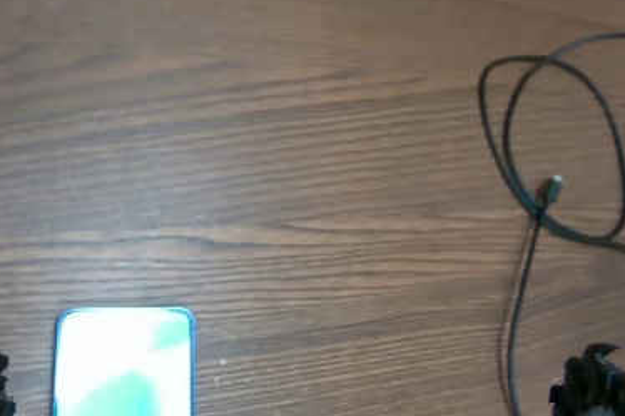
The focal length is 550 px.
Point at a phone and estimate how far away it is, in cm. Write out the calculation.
Pixel: (124, 346)
Edges: (54, 401), (193, 401)
Apparent size = 193 - 54 = 139 px
Real size: about 7.5 cm
Depth = focal length * real size / apparent size = 550 * 7.5 / 139 = 29.7 cm
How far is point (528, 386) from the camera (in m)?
0.427
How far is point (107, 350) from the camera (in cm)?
30.1
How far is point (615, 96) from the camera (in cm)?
57.6
